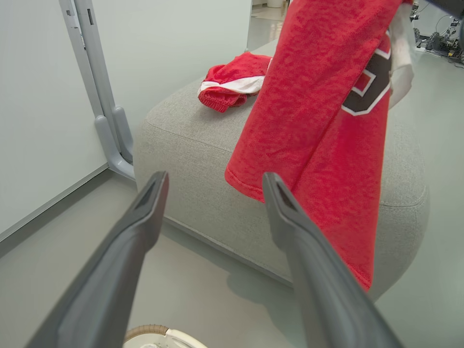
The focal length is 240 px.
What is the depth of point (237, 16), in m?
1.173
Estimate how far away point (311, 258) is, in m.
0.067
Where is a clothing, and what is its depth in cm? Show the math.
Position in the image: (312, 137)
Endpoints: (243, 129), (383, 144)
Size in the image = √((383 - 243)² + (144 - 129)²) = 141 px
Real size ≈ 12.9 cm
Depth = focal length × real size / size in the image = 240 × 12.9 / 141 = 22.0 cm
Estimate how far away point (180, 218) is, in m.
0.521
